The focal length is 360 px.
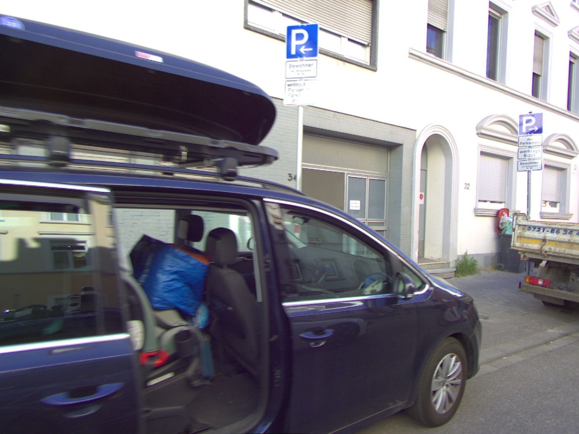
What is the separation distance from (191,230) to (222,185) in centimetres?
84

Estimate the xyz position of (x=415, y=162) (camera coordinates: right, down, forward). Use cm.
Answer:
(290, -120, 837)

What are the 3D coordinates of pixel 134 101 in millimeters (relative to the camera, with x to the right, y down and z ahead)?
(-1027, -736, 2325)

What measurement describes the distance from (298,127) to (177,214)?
303 cm

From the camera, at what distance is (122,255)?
2.15 metres

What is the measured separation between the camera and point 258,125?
2564 mm

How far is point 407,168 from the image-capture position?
27.2 ft

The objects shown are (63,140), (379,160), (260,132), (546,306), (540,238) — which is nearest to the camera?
(63,140)

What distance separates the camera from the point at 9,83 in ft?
6.42

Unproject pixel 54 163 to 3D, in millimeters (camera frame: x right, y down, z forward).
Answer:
(-960, -209, 1420)

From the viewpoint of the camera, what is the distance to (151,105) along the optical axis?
2.37m

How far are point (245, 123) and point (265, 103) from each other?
14.7 inches

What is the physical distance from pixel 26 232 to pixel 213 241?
96 cm

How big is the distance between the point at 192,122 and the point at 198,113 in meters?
0.12

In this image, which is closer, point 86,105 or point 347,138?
point 86,105

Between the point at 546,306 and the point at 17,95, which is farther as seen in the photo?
the point at 546,306

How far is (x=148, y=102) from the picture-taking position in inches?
92.2

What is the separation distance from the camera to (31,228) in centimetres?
117

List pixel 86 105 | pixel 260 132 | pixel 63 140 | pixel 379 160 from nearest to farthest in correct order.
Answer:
pixel 63 140
pixel 86 105
pixel 260 132
pixel 379 160

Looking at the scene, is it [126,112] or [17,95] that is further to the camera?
[126,112]

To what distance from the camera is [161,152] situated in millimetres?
1897

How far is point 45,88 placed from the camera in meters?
2.02

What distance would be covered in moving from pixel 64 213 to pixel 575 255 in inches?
241
